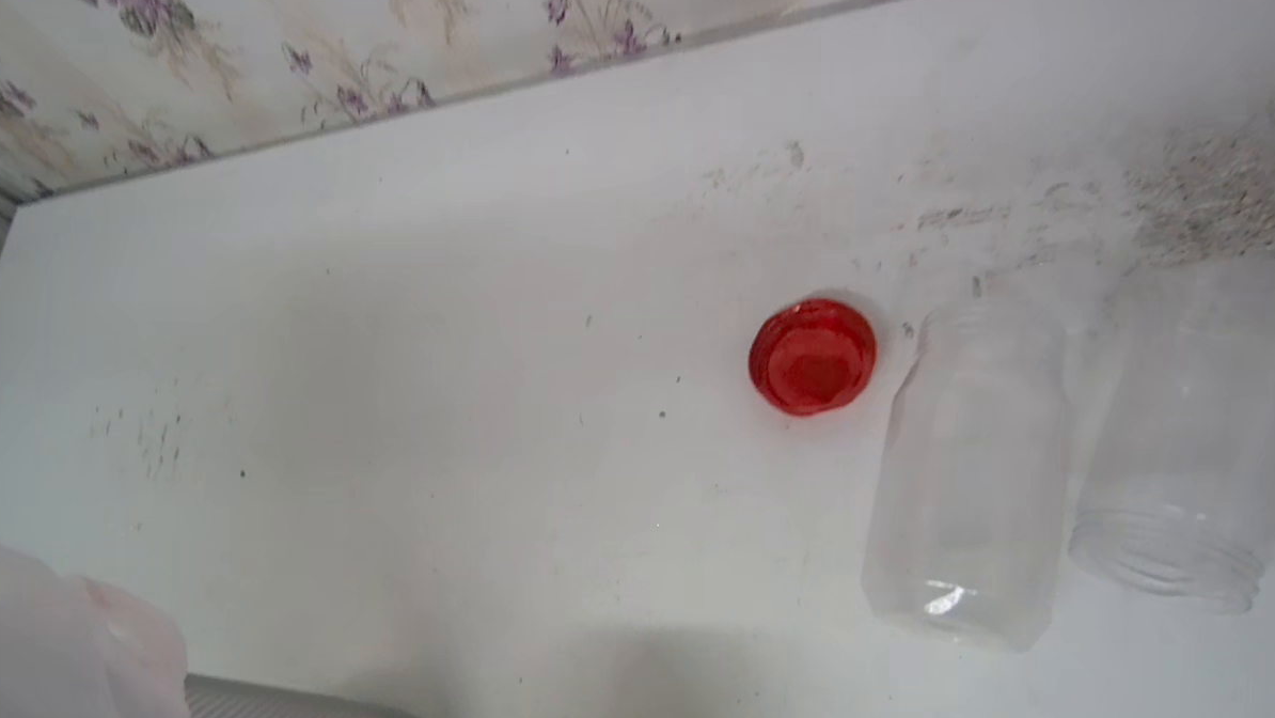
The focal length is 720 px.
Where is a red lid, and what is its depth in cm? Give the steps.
Location: (812, 349)
Opposite edges: (751, 377), (873, 336)
Span in the image = √((873 - 751)² + (377 - 336)²) = 129 px
Physical span ≈ 6.6 cm
Distance from the camera = focal length · physical span / span in the image = 720 · 6.6 / 129 = 36.8 cm
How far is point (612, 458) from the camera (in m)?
0.412
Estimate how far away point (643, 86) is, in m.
0.491
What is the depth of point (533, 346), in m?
0.454
